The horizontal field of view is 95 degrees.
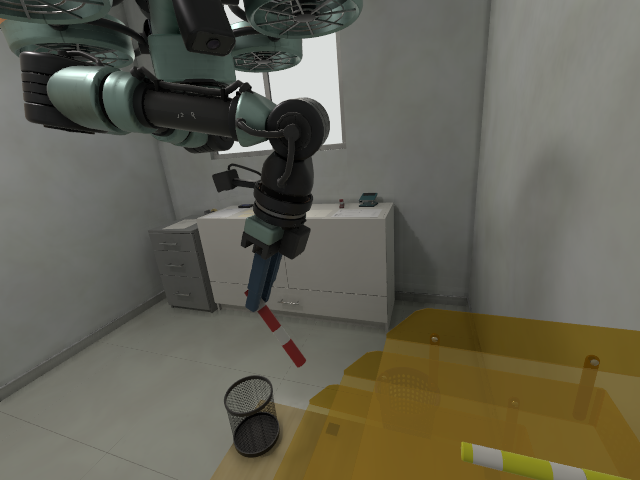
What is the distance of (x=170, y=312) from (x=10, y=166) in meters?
1.417

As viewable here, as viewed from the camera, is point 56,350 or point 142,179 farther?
point 142,179

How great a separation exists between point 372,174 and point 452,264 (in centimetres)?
87.9

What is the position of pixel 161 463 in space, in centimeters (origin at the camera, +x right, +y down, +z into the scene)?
(-68.6, 96.8, 127.4)

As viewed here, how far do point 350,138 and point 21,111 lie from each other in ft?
6.694

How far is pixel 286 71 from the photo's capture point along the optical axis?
7.072 feet

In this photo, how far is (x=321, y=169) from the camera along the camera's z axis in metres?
2.242

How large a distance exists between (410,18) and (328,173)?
41.75 inches

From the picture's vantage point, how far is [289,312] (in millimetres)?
2258

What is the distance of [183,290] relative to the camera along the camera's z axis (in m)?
2.430

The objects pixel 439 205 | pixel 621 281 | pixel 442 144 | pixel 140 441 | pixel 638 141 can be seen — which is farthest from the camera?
pixel 439 205

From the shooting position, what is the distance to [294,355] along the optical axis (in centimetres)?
42.6

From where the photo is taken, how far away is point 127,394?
1.669 metres

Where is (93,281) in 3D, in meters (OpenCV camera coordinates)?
(-1.676, 0.307, 2.177)

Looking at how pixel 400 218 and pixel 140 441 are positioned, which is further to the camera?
pixel 400 218

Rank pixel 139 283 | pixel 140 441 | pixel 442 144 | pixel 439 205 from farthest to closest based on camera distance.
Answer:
pixel 139 283, pixel 439 205, pixel 442 144, pixel 140 441

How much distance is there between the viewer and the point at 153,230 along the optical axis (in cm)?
232.0

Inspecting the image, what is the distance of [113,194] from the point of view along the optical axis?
2.301 m

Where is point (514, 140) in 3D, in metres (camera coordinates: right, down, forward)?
(0.738, -0.378, 1.117)

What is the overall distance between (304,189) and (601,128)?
2.027 feet

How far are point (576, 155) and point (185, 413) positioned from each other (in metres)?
1.866

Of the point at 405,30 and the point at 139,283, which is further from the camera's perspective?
the point at 139,283

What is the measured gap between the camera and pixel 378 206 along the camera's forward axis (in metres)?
2.049
